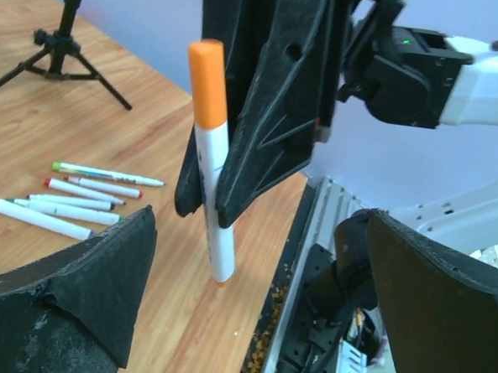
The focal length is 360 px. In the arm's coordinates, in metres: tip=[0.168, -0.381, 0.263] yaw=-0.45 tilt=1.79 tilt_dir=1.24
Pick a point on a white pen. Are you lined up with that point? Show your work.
White pen: at (28, 215)
Where the gripper would land, going straight down: (224, 268)
Offset right in the image ≈ -0.131 m
Offset up in the image ≈ 0.145 m
Image right, in the arm's axes = (cos(yaw), sin(yaw)) = (cos(-0.45), sin(-0.45)) = (0.900, -0.435)
Image up, in the arm's axes = (-sin(yaw), cos(yaw)) = (0.435, 0.900)
Move = offset right * image right + offset up * image up = -0.131 * (0.900, -0.435) + 0.145 * (0.435, 0.900) = (-0.055, 0.187) m
Target = tip + move = (0.168, -0.381) + (-0.055, 0.187) = (0.113, -0.194) m
Length of the move = sqrt((-0.055)^2 + 0.187^2) = 0.195 m
Lined up (within 0.02 m)? 0.195 >= 0.02, so no
